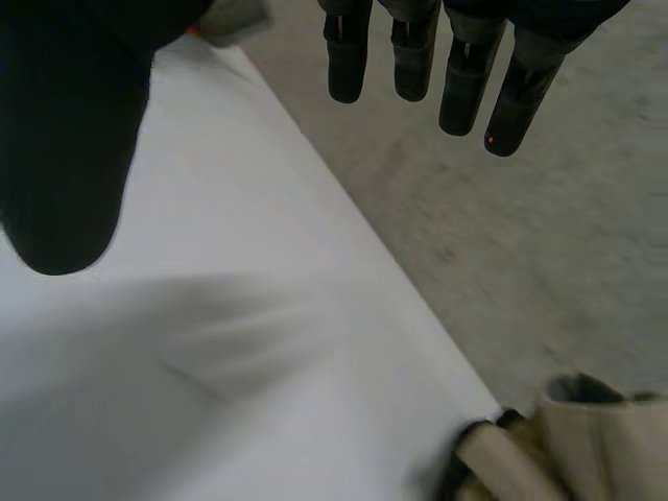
Less than 6 inches from the camera: is that where the beige garment at [586, 438] is? Write 1 for yes and 0 for no.
Answer: 0
Less than 60 inches from the camera: is that where the surface at [311, 143] is? Write 1 for yes and 0 for no.
Answer: 1
Less than 24 inches from the camera: is that where the surface at [478, 473] is? Write 1 for yes and 0 for no.
Answer: 1
Less than 9.1 inches from the camera: is that where the surface at [583, 307] is? Write 1 for yes and 0 for no.
Answer: 0
Less than 10 inches from the camera: is that where the surface at [316, 228] is? Write 1 for yes and 0 for no.
Answer: 0
Less than 20 inches from the camera: is that where the surface at [285, 43] is? Write 1 for yes and 0 for no.
Answer: 0
How much more distant from the viewpoint is the surface at [365, 388] than the surface at [192, 309]? Round it.
Answer: The surface at [365, 388] sits deeper in the scene than the surface at [192, 309], by 4 inches.
How far would I have to move to get from the surface at [583, 307] to the surface at [478, 473] in a straight line? Round it.
Answer: As the crow flies, the surface at [583, 307] to the surface at [478, 473] is 17 inches.
